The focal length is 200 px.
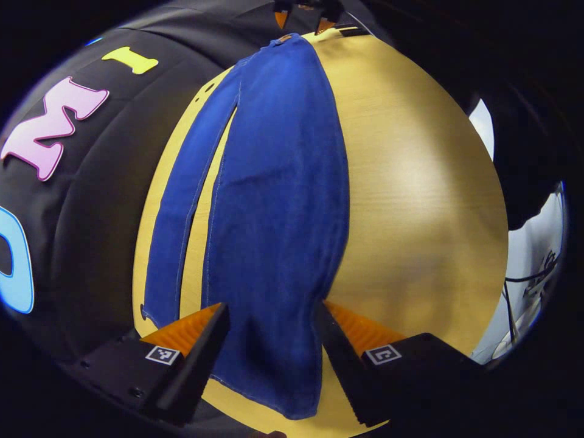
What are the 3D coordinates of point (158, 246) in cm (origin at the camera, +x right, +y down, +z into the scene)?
(-28.5, 6.6, 34.3)

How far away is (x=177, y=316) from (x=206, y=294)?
11.2 centimetres

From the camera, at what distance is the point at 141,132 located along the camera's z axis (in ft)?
1.46

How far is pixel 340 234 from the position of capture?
0.15 m

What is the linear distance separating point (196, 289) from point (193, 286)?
0.01 meters

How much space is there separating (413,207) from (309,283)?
104 mm

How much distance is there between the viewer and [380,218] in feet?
0.45

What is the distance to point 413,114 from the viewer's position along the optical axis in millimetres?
132

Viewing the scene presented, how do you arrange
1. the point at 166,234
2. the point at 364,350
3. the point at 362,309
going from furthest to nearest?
1. the point at 166,234
2. the point at 362,309
3. the point at 364,350

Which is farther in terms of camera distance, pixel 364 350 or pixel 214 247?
pixel 214 247

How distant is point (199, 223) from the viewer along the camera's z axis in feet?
0.86

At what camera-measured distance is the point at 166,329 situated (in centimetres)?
8.1

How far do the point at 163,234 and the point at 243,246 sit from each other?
25.3 centimetres

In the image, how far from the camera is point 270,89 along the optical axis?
10.32 inches

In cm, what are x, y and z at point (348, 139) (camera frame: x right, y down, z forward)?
(5.6, -8.6, 16.7)

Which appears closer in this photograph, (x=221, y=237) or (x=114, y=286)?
(x=221, y=237)

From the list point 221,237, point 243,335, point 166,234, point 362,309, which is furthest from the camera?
point 166,234

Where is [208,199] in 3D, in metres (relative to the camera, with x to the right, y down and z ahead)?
(-0.122, -0.034, 0.266)

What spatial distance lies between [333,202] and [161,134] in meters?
0.71

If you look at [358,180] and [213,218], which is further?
[213,218]

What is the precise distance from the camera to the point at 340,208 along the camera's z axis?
153mm

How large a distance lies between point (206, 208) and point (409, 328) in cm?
28.6

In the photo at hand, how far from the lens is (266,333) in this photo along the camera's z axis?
0.503 ft
